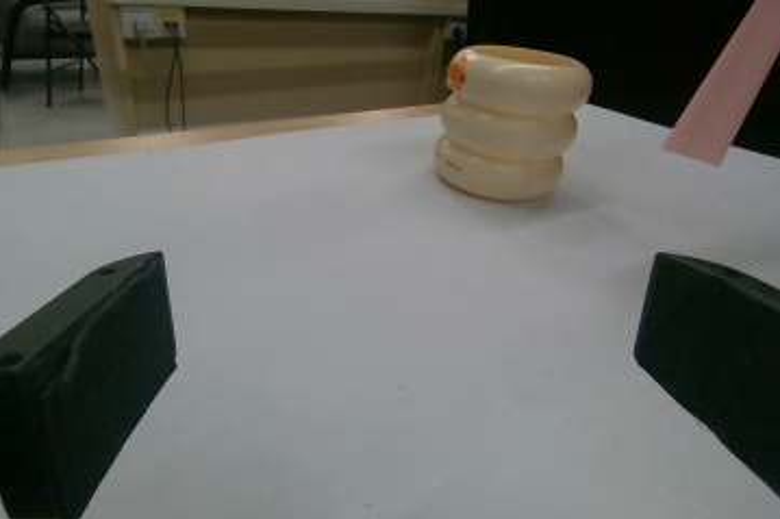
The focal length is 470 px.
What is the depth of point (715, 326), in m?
0.078
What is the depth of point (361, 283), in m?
0.255
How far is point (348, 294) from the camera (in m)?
0.247
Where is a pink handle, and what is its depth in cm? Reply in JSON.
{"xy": [737, 83], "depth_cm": 24.7}
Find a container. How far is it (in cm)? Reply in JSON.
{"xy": [511, 122], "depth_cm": 32.8}
